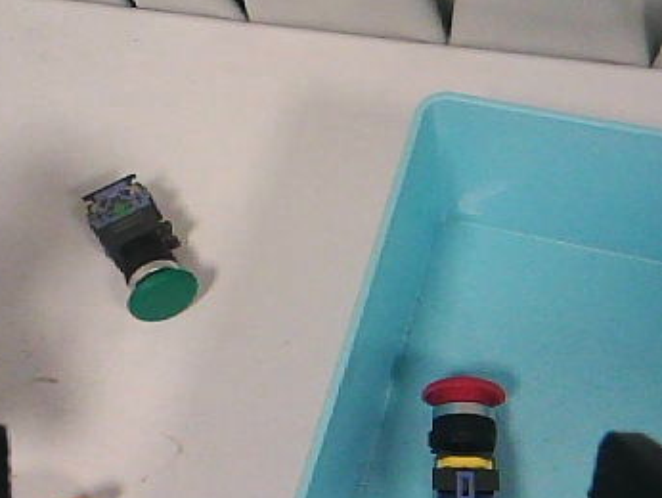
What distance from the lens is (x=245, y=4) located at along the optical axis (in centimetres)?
58.2

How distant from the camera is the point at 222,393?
1.600 ft

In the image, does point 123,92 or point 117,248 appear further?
point 123,92

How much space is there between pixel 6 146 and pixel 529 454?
356 millimetres

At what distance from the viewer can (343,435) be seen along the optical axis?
0.393 metres

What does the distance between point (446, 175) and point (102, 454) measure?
226 mm

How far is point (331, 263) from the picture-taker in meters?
0.518

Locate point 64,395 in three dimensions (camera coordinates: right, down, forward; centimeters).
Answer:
(-14.2, 7.8, 49.5)

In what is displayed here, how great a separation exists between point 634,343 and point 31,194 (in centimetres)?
34.8

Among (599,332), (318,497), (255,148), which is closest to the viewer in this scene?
(318,497)

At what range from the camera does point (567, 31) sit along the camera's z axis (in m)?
0.537

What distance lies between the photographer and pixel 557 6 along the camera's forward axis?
1.696 ft

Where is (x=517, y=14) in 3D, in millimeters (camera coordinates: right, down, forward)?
(103, -130, 532)

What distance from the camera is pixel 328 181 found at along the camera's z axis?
54.2 centimetres

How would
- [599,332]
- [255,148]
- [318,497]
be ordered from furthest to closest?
[255,148] > [599,332] > [318,497]

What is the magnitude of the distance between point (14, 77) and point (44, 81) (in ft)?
0.070

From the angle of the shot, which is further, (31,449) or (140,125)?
(140,125)

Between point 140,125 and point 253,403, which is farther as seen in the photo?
point 140,125

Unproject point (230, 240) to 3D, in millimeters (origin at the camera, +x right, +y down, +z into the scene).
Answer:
(-57, -5, 531)

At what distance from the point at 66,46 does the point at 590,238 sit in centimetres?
34.9

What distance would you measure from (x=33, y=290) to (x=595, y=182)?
307 millimetres

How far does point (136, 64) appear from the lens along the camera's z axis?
0.596m

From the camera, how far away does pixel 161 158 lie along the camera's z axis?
1.840 feet
